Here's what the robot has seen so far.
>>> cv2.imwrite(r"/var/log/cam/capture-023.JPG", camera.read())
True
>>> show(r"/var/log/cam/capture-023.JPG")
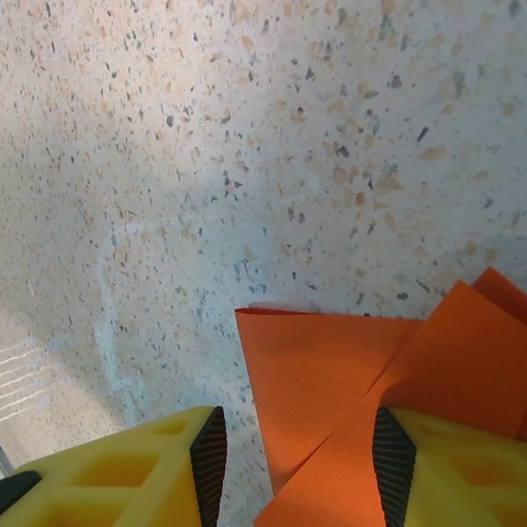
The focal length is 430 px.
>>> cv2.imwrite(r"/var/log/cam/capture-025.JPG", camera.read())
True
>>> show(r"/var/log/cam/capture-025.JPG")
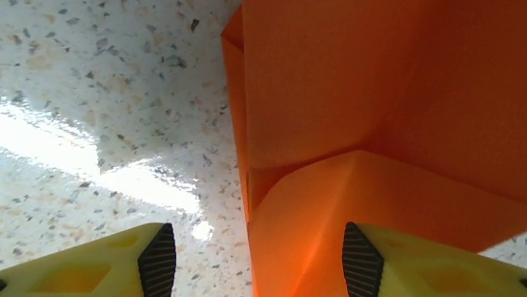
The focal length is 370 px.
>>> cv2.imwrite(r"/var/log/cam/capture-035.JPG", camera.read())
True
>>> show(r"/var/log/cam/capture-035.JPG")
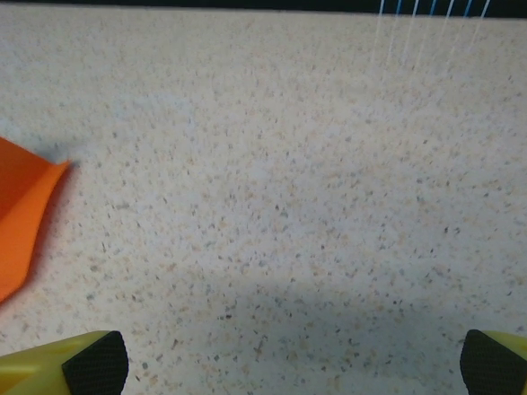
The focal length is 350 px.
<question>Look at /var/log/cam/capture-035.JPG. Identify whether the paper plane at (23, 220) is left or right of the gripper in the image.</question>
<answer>left</answer>
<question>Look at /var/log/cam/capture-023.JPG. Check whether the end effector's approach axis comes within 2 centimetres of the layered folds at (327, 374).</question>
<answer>yes</answer>
